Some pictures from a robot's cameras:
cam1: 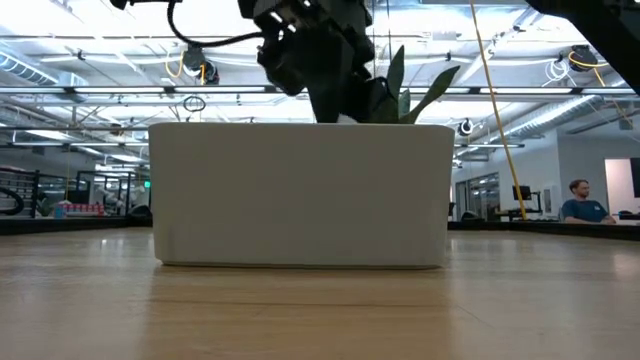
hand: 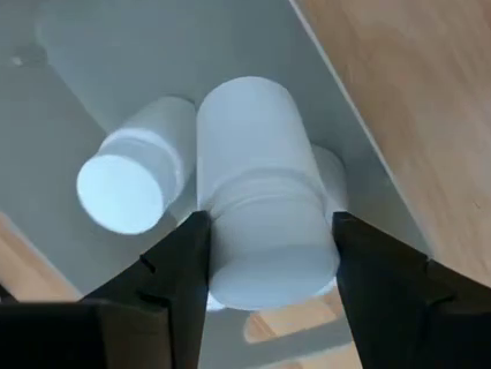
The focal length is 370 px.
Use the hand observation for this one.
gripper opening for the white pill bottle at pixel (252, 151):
36 millimetres
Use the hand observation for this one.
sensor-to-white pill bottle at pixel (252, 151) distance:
104 millimetres
